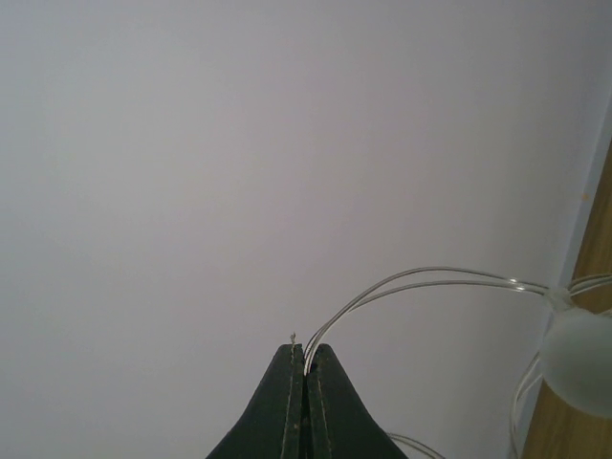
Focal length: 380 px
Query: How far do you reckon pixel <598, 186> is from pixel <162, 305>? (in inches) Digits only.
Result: 24.7
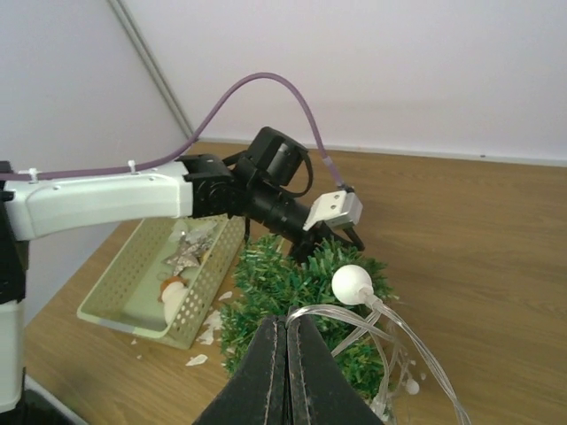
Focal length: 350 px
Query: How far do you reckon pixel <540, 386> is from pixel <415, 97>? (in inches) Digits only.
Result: 20.3
